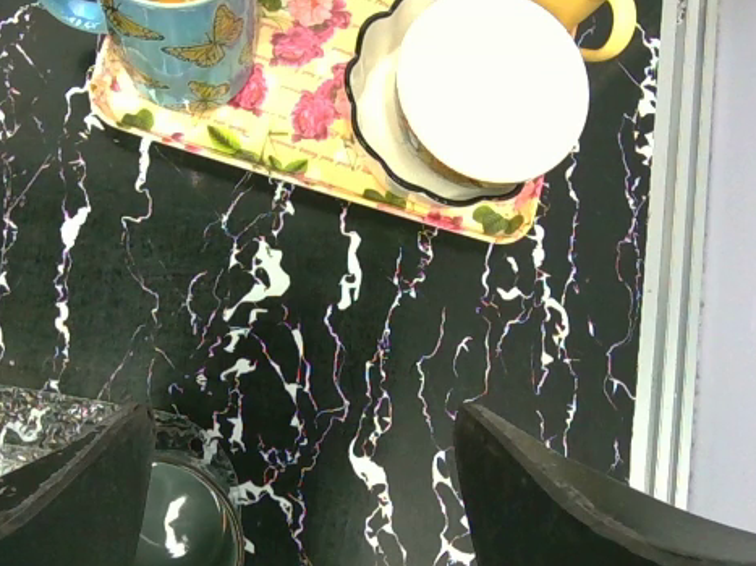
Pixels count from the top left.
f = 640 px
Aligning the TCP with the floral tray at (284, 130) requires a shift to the left.
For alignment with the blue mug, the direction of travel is left.
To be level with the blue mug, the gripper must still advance 24.8cm.
